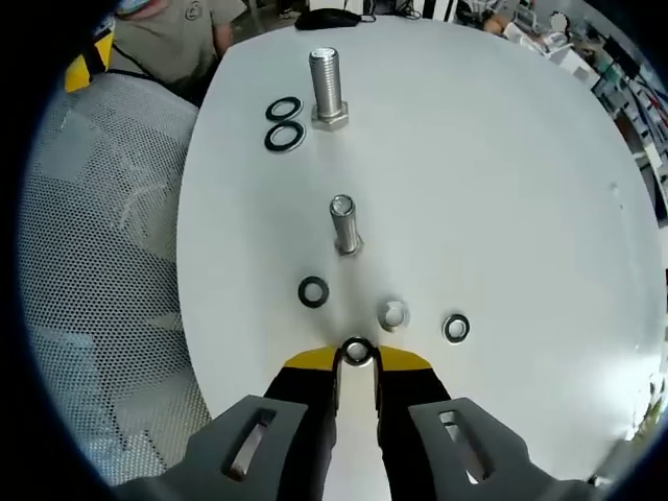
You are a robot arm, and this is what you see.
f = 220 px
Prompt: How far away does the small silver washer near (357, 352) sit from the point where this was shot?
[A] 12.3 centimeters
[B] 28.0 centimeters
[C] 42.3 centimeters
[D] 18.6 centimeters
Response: A

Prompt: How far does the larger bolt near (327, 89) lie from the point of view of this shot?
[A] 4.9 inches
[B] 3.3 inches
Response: A

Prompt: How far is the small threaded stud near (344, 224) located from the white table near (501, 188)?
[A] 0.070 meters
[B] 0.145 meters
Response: B

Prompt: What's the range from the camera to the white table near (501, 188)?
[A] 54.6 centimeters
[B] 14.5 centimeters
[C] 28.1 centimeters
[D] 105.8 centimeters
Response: B

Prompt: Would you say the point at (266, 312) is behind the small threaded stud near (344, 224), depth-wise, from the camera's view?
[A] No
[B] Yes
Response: B

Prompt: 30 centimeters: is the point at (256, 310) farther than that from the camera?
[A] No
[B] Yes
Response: A

